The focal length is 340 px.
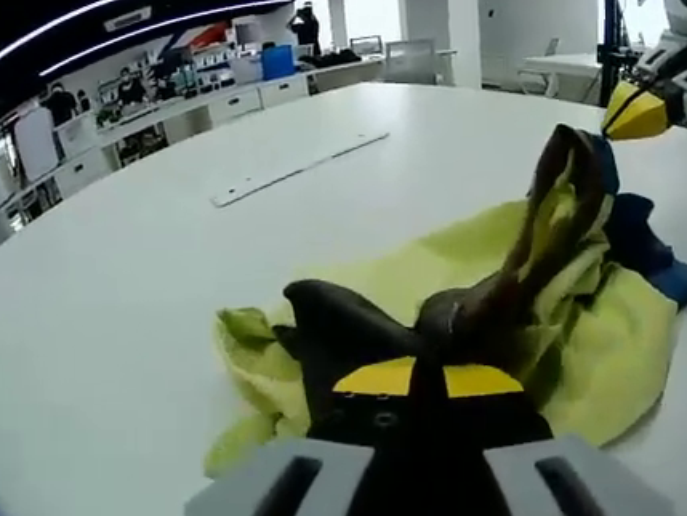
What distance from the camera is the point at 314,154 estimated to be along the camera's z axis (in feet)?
1.602

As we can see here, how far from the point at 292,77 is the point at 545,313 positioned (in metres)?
2.455

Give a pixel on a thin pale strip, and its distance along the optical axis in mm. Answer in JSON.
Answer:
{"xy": [297, 164], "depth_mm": 464}

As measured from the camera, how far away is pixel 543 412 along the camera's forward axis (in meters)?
0.125

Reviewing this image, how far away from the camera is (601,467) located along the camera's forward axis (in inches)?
1.72

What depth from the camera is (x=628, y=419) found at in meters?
0.099

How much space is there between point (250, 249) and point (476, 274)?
0.651 ft

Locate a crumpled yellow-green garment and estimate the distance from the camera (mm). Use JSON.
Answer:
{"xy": [577, 329], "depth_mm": 141}

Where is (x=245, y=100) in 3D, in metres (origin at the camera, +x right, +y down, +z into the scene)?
(-0.708, -1.016, 2.043)

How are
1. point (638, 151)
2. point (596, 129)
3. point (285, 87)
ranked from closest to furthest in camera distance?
point (638, 151)
point (596, 129)
point (285, 87)

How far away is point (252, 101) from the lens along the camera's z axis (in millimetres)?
2068

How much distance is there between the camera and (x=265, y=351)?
182 mm

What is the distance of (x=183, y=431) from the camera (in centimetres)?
16.0

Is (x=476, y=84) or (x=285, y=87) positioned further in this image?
(x=476, y=84)

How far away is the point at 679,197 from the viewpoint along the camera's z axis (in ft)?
0.723

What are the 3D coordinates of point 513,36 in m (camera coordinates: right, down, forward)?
(2.249, -3.126, 3.552)

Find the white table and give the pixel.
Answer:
[88,289]

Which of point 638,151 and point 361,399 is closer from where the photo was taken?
point 361,399

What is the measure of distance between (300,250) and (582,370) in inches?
8.92

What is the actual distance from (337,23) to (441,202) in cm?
641.0
